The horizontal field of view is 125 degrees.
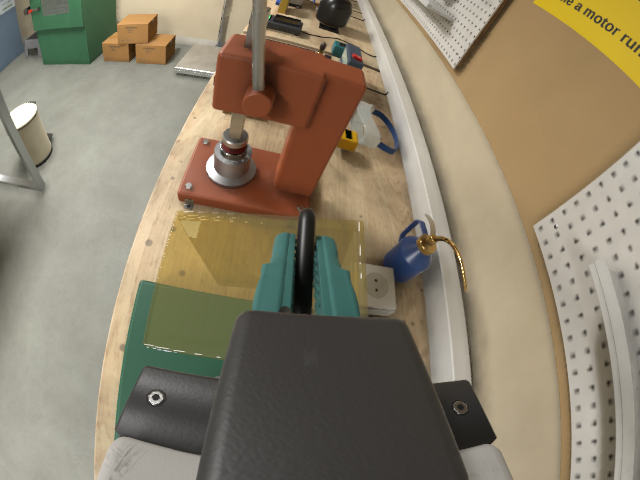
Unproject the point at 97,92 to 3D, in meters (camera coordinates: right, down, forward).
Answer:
(-1.770, -1.173, 1.653)

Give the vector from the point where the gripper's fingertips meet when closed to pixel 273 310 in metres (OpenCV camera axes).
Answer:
(-0.007, 0.020, -0.070)

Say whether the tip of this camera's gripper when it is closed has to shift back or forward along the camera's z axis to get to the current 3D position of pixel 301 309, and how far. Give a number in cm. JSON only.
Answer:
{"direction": "back", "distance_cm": 3.4}

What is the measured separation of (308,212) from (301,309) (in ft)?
0.183

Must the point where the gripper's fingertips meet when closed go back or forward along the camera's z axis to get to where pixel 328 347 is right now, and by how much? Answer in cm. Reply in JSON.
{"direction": "back", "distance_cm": 12.6}

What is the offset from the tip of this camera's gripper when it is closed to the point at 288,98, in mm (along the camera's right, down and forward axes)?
(-35, -201, 205)

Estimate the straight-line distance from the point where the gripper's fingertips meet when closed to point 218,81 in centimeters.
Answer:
31.0

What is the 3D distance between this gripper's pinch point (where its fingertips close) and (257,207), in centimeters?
39.0

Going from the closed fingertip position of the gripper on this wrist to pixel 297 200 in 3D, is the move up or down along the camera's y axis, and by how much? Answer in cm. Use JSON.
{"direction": "up", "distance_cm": 8.2}

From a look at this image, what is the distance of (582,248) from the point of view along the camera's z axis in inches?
11.59

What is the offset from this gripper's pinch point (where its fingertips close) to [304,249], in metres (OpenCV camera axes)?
(0.001, 0.000, -0.019)

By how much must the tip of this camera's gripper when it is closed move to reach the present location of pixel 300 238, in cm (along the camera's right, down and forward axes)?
(-0.1, -0.5, -1.5)

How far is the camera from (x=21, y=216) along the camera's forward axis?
1.077m

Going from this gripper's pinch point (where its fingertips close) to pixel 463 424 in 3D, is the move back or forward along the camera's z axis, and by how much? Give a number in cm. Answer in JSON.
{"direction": "back", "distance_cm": 11.8}

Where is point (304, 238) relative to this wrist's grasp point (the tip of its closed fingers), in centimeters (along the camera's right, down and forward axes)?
(0.1, -0.5, -1.6)

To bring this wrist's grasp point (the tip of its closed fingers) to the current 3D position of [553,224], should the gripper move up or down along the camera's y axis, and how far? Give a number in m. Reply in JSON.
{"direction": "up", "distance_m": 0.028}

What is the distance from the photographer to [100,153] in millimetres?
1446

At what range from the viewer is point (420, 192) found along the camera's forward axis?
26.96 inches
